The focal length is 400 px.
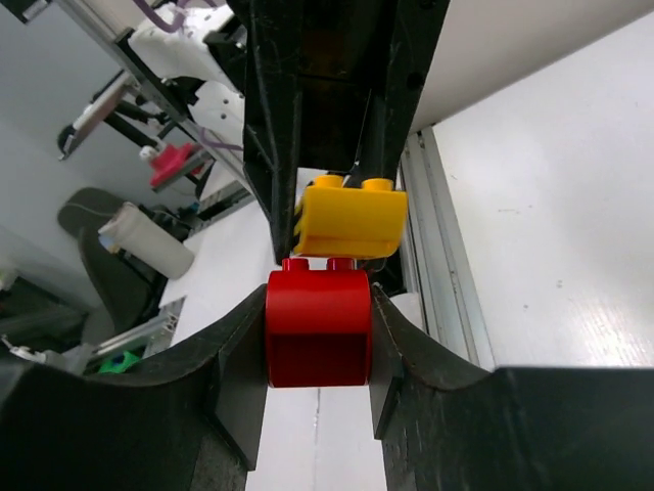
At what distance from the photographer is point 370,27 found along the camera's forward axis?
18.0 cm

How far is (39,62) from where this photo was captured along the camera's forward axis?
2.028 meters

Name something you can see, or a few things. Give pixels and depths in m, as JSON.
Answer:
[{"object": "rounded red brick", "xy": [320, 322], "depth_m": 0.120}]

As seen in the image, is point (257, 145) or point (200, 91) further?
point (200, 91)

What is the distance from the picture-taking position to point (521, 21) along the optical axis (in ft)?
2.129

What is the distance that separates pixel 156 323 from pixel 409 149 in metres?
0.594

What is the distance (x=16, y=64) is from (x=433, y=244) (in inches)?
97.20

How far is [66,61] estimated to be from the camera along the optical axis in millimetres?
2035

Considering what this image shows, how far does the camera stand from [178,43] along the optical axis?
380mm

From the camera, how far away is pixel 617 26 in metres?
0.641

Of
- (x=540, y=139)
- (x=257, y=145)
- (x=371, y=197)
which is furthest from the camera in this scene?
(x=540, y=139)

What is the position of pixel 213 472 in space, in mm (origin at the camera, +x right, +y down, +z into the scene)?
(-24, 44, 77)

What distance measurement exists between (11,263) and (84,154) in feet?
2.606

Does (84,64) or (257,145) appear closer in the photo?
(257,145)

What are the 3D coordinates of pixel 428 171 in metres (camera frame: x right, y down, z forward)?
(0.150, -0.115, 0.649)

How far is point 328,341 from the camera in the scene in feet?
0.396

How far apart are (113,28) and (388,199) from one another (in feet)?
2.296

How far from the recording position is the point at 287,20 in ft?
0.517
